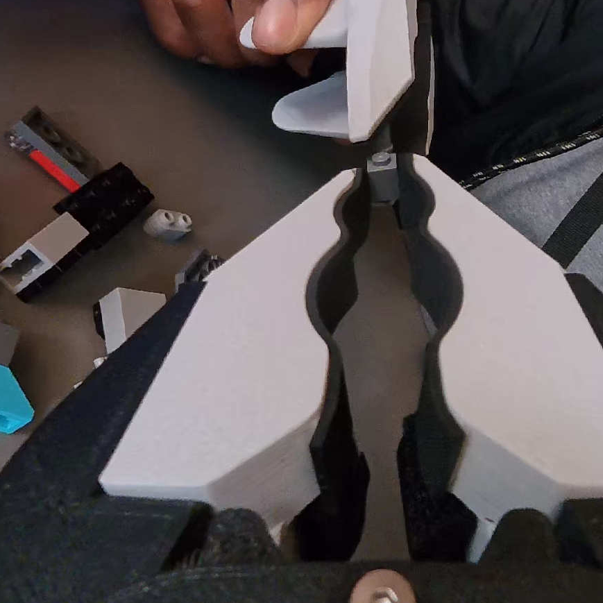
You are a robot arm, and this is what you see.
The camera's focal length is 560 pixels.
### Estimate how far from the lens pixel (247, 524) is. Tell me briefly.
Pixel (247, 524) has a depth from the camera of 2.6 in.

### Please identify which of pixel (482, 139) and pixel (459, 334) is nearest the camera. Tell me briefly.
Comparing pixel (482, 139) and pixel (459, 334), the smaller distance from the camera belongs to pixel (459, 334).

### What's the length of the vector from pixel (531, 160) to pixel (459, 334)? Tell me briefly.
The vector from pixel (531, 160) to pixel (459, 334) has a length of 10.2 in.

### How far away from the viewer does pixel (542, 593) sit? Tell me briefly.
Pixel (542, 593) is at a depth of 2.1 in.

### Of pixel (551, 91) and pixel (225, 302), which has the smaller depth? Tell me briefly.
Between pixel (551, 91) and pixel (225, 302), the lens is nearest to pixel (225, 302).

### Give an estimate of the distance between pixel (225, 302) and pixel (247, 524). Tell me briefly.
The distance from pixel (225, 302) to pixel (247, 524) is 1.5 in.

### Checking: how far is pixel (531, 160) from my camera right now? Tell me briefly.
Measured from the camera, pixel (531, 160) is 11.8 in away.

